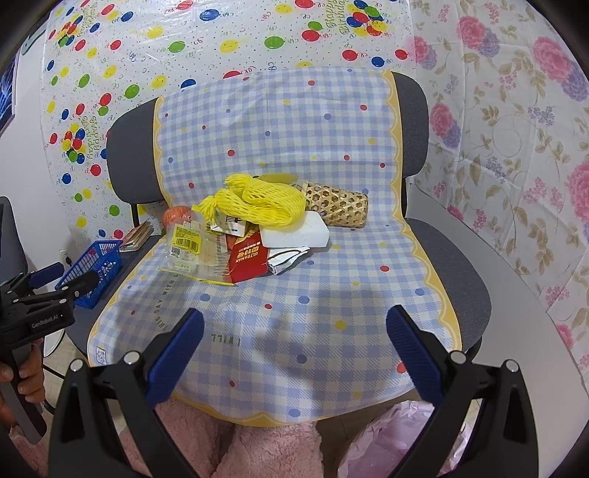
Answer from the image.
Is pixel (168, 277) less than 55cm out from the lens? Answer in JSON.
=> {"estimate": true}
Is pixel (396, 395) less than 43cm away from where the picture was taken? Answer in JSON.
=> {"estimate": true}
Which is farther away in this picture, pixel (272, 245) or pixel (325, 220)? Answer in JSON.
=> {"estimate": "pixel (325, 220)"}
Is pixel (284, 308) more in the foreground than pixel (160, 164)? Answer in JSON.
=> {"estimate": true}
